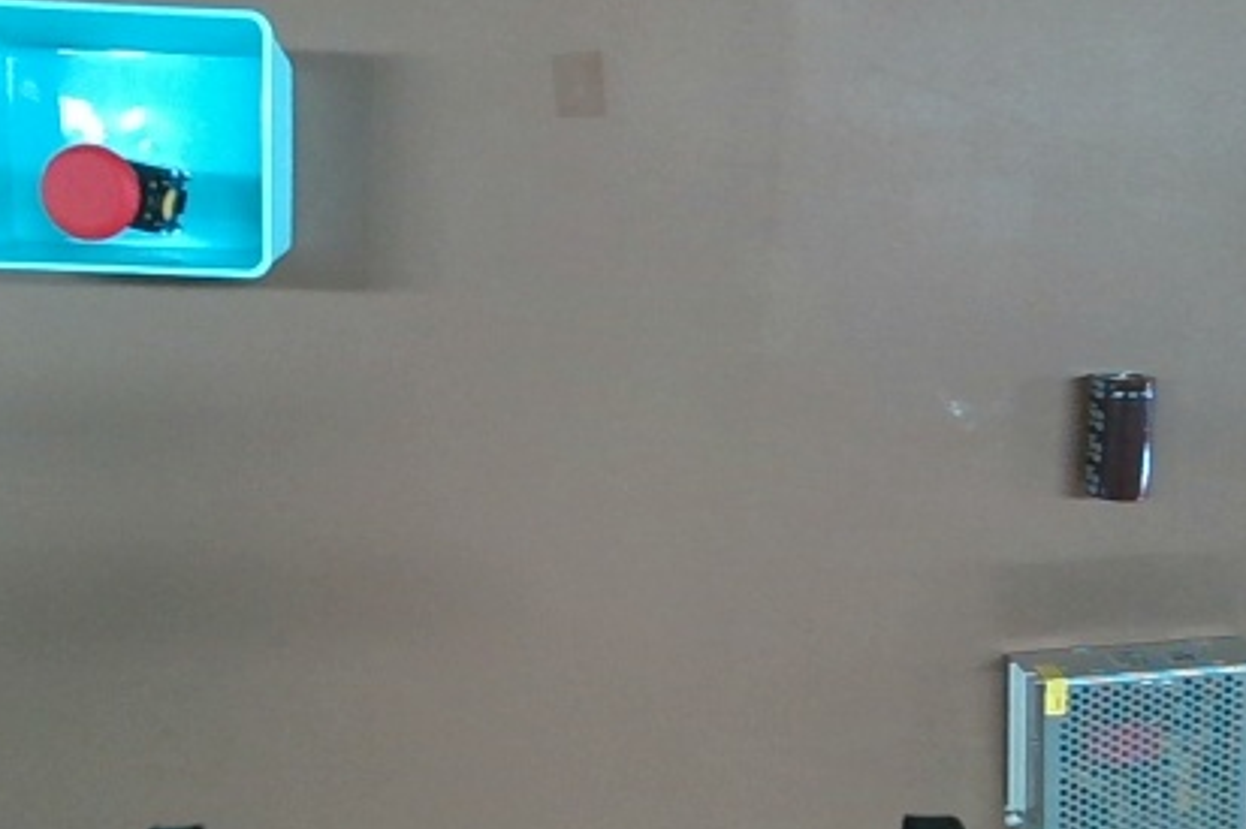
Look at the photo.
Would you say the red button is wider than 5.8 centimetres? True or false?
Answer:
false
What depth does the camera see the red button at? Measure in cm. A rough figure will do. Don't use digits.
Answer:
forty-seven centimetres
